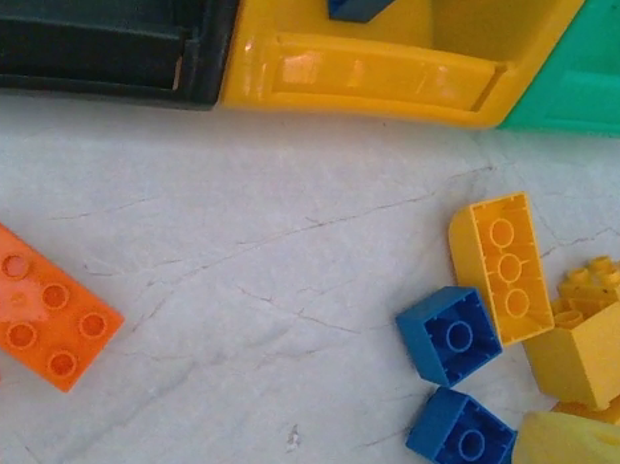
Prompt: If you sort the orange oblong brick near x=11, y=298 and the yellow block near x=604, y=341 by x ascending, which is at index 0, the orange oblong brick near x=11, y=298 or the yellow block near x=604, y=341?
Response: the orange oblong brick

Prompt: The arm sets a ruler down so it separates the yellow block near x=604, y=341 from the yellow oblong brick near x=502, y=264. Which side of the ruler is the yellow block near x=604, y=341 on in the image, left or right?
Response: right

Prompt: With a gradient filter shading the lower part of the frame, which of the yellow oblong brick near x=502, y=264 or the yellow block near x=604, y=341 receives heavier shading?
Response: the yellow block

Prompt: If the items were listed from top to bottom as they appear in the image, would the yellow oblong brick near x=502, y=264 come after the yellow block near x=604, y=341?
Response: no

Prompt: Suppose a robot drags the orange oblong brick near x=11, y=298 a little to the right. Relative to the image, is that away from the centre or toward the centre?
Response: toward the centre

